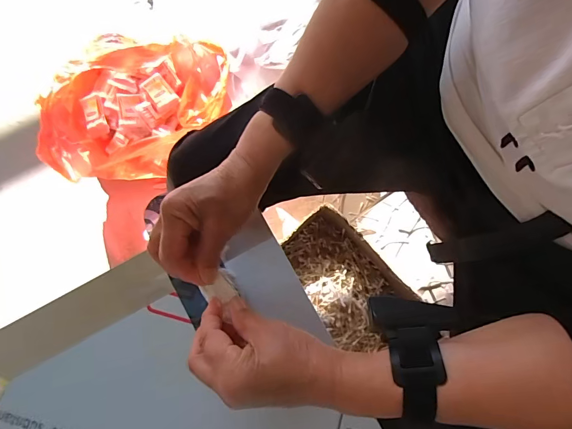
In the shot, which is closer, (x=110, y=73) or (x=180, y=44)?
(x=180, y=44)

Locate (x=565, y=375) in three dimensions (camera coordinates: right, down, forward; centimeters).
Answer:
(17.0, 9.8, 21.6)

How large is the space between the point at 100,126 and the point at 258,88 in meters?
0.381

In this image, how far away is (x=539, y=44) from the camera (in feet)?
0.548

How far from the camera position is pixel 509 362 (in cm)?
23.3

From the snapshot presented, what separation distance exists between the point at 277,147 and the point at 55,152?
70.4cm

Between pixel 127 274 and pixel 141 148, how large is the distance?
432 mm

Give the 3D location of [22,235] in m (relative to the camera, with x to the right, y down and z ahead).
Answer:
(-0.633, 0.050, 0.853)

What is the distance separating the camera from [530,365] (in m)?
0.227

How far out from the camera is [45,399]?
376 mm

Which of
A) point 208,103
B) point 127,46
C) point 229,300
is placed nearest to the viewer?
point 229,300

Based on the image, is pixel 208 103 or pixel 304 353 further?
pixel 208 103

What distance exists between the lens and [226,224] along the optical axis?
0.295 m

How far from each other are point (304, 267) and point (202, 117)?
1.239ft

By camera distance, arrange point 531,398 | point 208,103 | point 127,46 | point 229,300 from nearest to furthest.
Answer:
point 531,398, point 229,300, point 208,103, point 127,46

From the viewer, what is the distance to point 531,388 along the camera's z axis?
22.1 cm

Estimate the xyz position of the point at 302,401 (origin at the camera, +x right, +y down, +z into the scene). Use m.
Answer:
(0.012, 0.138, 0.263)

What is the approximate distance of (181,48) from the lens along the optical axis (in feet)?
2.476

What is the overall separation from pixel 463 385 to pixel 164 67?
825mm

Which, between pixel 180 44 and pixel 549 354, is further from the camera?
pixel 180 44

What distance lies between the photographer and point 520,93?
0.183 metres

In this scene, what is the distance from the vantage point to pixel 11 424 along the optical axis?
0.369m

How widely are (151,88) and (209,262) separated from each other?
63.9cm
